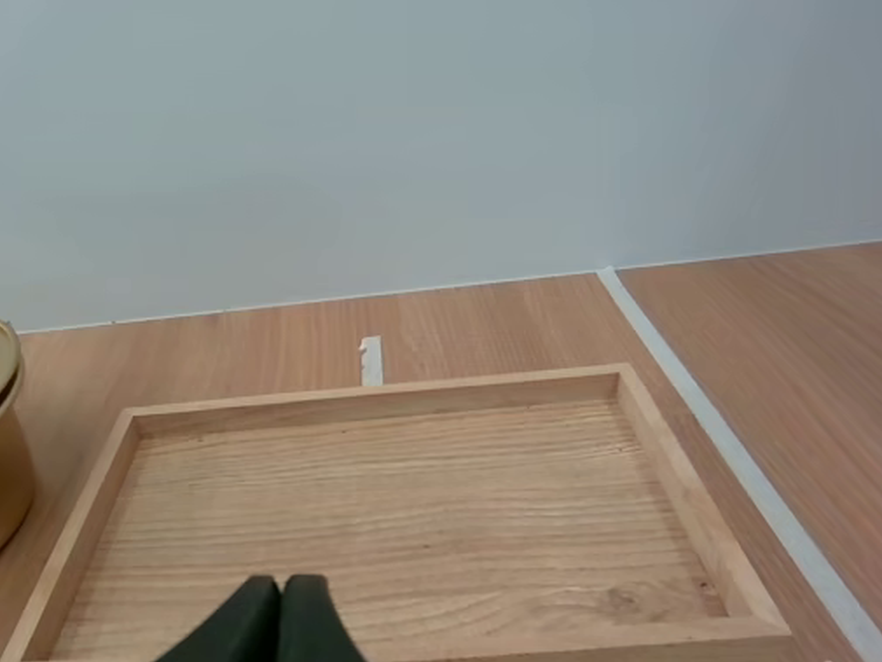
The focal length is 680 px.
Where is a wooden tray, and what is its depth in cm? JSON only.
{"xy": [517, 535], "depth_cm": 27.1}
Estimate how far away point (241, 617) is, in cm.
9.5
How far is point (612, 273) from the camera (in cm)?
46.3
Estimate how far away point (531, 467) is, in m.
0.30
